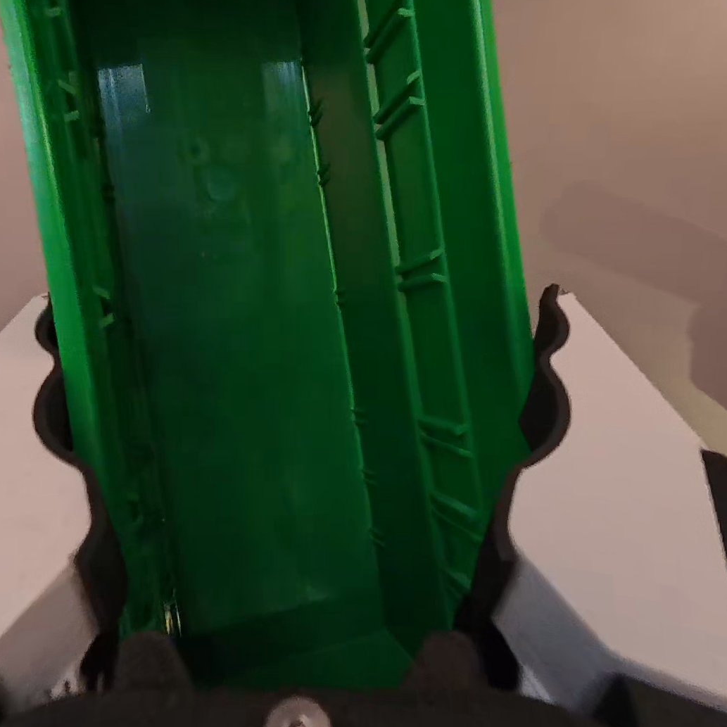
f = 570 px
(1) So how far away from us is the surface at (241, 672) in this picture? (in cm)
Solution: The surface at (241, 672) sits about 20.8 cm away.
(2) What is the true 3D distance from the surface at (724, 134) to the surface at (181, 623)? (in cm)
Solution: 45.0 cm
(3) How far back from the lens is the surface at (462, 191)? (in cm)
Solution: 15.0 cm from the camera.
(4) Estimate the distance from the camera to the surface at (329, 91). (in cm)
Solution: 20.4 cm, roughly.
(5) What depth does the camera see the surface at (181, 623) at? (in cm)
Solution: Roughly 19.9 cm.
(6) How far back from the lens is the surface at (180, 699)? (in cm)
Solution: It's roughly 5.1 cm from the lens.
